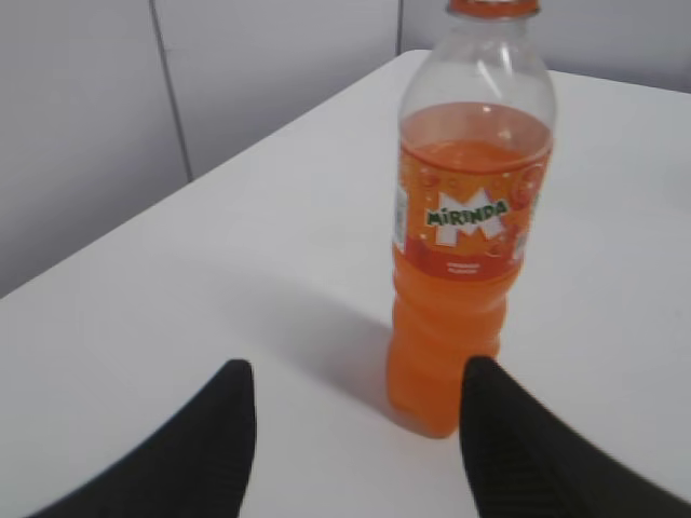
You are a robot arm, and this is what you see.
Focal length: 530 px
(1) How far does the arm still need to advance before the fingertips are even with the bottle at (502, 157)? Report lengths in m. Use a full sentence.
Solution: Only counting the approach direction, the bottle at (502, 157) is forward of the fingertip plane by 0.102 m.
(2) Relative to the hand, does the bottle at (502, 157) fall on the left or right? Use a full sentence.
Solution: With respect to the fingers, the bottle at (502, 157) is located on the right.
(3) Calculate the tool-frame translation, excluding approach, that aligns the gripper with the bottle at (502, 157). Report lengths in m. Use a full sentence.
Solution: The in-plane displacement from the gripper axis to the bottle at (502, 157) amounts to 0.056 m to the right and 0.033 m up.
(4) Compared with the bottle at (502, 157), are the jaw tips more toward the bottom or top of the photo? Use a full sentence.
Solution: The jaw tips are closer to the bottom edge than the bottle at (502, 157).
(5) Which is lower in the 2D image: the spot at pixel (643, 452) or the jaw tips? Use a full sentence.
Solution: The spot at pixel (643, 452) is lower in the 2D image.
